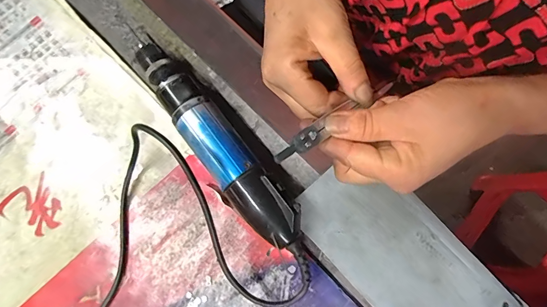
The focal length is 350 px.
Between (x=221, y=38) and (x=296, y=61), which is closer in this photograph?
(x=296, y=61)

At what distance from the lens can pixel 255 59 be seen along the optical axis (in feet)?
1.149

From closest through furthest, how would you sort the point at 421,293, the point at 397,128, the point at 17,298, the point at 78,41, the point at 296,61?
the point at 397,128, the point at 296,61, the point at 421,293, the point at 17,298, the point at 78,41

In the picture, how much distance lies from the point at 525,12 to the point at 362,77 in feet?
0.334

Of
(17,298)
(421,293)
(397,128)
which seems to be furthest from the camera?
(17,298)

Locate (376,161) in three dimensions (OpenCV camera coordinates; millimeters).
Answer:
(69, 5, 229)

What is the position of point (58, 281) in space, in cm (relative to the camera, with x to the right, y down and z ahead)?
(-18.0, 11.0, 32.5)

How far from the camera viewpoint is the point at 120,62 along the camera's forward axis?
36.0 cm

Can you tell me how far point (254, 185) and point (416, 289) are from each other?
0.162m

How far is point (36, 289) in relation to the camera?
32.5cm

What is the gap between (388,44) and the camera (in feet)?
0.854

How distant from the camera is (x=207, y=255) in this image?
31.6cm

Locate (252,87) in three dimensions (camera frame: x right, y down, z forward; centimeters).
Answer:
(-1.8, -6.2, 34.5)

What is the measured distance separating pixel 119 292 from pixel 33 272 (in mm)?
75

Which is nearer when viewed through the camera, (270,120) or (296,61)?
(296,61)

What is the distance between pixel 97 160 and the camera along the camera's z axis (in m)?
0.345

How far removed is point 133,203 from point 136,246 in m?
0.038

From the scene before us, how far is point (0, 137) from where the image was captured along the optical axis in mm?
358

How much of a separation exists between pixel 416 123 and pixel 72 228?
301 millimetres

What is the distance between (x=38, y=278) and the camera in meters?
0.326

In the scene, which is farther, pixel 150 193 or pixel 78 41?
pixel 78 41

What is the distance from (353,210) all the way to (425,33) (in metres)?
0.155

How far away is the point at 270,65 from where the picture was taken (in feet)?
0.804
